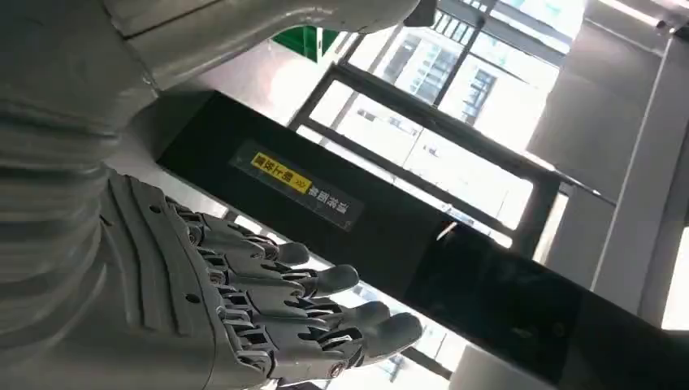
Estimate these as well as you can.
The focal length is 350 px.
Please estimate how far the surface at (409,241) lies from the black scanner column located at (358,220). Give it in inches. Roughly is fine.
3 in
Find the distance between the black scanner column located at (358,220) and the camera.
[a] 13 in [b] 20 in
[b] 20 in
How much distance separates the camera from the surface at (409,241)?
[a] 20 in [b] 30 in
[a] 20 in
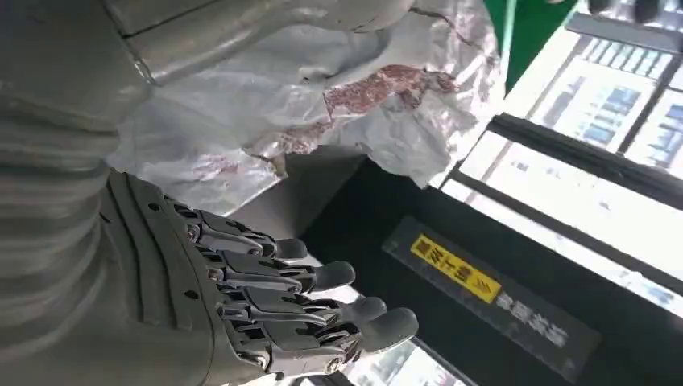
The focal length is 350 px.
Please estimate how far the surface at (520,349) lies from the surface at (622,333).
[a] 5 in [b] 3 in
[b] 3 in
Find the distance between the surface at (493,368) and the camera.
[a] 6 in [b] 12 in [c] 3 in [d] 1 in
[b] 12 in
How much distance separates the camera from the surface at (580,359)?
[a] 11 in [b] 7 in
[a] 11 in
